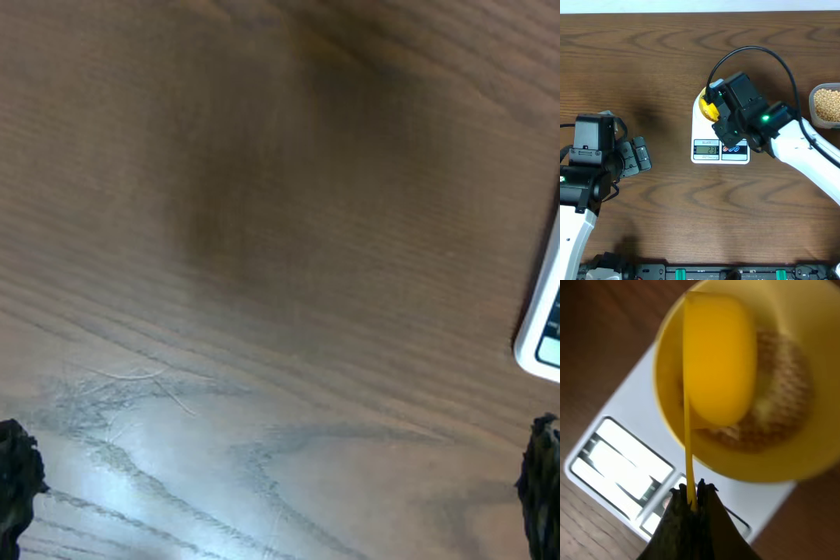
Question: my fingertips and the pale yellow bowl near x=833, y=448, less than 0.07 m apart?
A: No
B: Yes
Answer: A: No

